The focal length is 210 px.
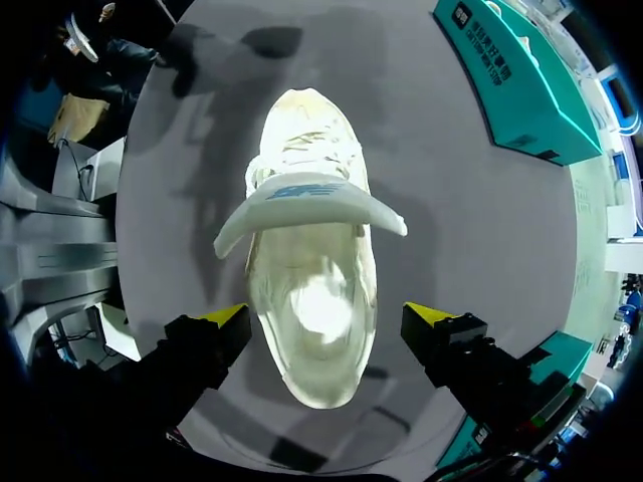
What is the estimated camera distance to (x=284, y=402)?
224 mm

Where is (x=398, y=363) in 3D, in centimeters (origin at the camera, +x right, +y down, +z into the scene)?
(9.4, 17.2, 22.7)

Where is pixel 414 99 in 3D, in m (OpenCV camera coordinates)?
(0.121, -0.179, 0.234)

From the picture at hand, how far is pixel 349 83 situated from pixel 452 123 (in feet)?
0.50

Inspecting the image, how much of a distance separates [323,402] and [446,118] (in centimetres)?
34.6

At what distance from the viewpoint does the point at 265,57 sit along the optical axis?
0.23 meters

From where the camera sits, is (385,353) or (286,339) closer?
(286,339)

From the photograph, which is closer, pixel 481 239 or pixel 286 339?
pixel 286 339

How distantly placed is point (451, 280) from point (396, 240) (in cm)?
9.5

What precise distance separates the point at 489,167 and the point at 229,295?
391mm

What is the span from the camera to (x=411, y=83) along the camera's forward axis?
23.4 centimetres

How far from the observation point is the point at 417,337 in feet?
0.29

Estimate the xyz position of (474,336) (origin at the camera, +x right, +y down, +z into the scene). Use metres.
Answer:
(0.058, 0.041, 0.060)

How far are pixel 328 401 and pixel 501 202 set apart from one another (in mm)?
325

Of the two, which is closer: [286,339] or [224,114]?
[286,339]

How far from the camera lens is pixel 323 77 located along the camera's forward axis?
233mm

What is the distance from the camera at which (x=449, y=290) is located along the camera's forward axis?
0.753 feet

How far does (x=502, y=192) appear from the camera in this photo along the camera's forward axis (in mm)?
232

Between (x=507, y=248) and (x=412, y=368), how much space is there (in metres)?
0.22

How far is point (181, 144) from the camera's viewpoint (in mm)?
229

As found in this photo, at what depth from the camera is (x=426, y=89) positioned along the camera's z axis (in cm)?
23.4
